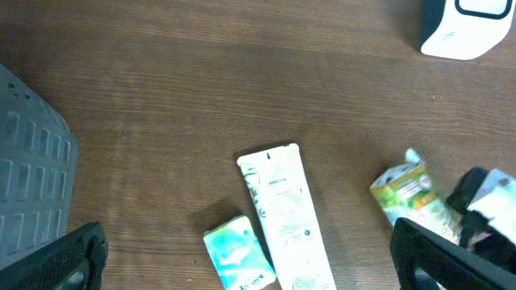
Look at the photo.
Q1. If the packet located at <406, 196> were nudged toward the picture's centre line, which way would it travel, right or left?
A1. left

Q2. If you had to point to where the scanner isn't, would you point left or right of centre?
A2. left

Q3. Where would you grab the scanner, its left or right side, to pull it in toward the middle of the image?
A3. left

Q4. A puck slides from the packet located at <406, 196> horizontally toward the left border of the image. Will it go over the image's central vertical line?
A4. yes

